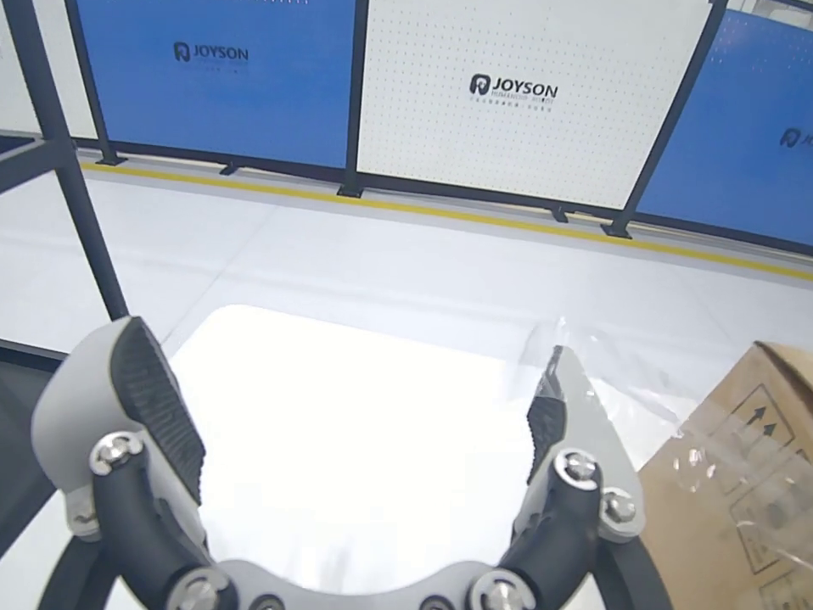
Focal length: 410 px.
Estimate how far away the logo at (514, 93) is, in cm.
196.9
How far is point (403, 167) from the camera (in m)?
2.205
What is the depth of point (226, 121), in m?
2.189
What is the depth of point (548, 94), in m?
1.883
